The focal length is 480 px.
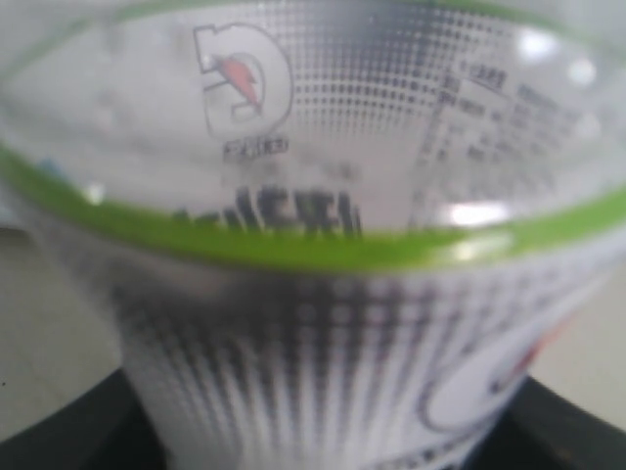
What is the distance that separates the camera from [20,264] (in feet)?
0.683

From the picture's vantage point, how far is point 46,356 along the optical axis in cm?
18.6

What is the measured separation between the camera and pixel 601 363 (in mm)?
273

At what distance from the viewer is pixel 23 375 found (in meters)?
0.179

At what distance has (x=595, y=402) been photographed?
252 millimetres

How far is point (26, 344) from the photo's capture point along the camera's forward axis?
18.7cm

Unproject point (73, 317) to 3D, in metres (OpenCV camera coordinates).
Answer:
(-0.098, 0.041, 0.200)

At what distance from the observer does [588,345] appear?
281mm

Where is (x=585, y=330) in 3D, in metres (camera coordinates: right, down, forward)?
(0.163, 0.067, 0.289)

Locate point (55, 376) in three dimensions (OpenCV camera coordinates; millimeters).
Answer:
(-96, 59, 182)

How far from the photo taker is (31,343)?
188mm

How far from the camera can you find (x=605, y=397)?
256 millimetres

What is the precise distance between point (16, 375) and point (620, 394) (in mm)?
289
